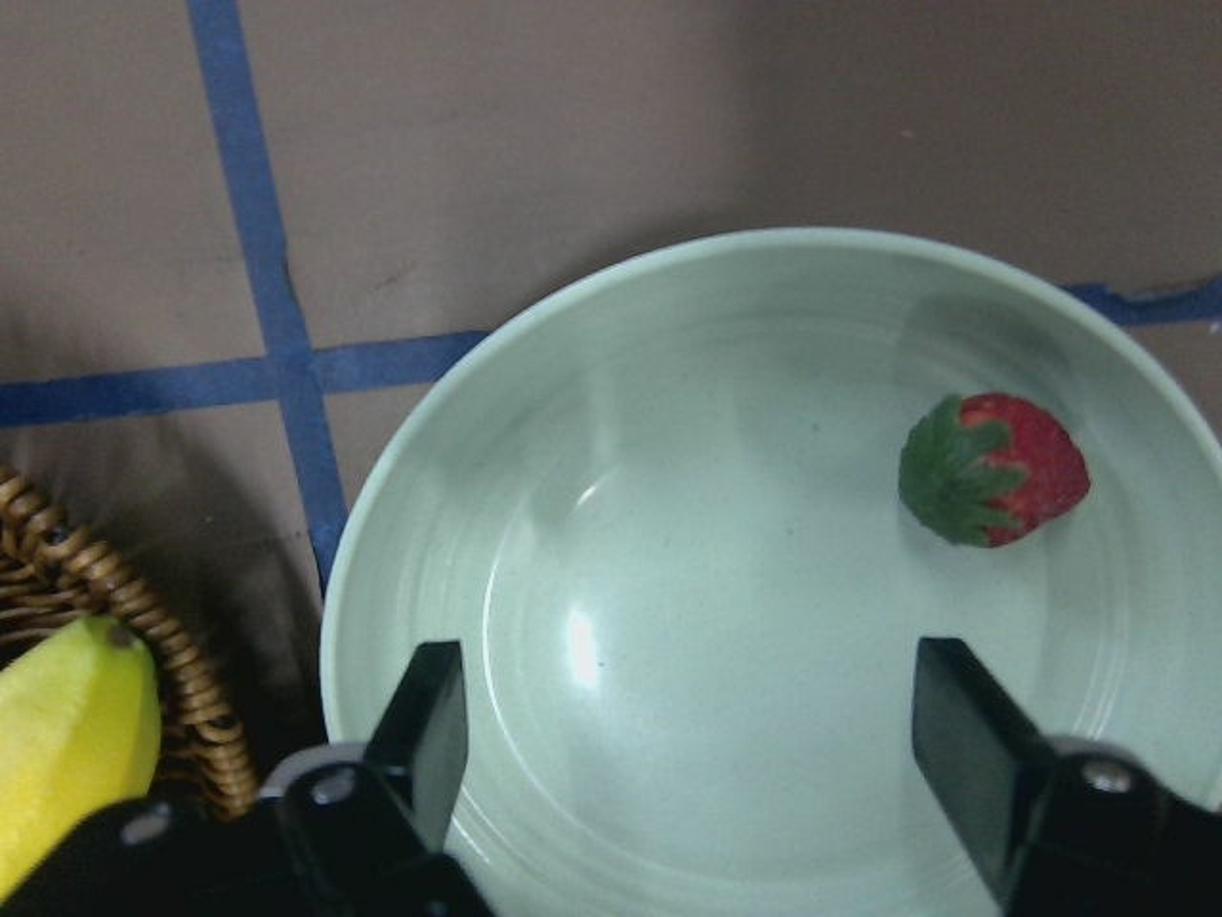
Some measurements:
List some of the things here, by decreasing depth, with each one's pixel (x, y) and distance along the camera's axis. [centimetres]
white bowl: [665, 539], 19.8 cm
brown wicker basket: [54, 574], 19.7 cm
red strawberry: [984, 469], 16.6 cm
yellow fruit: [81, 713], 15.5 cm

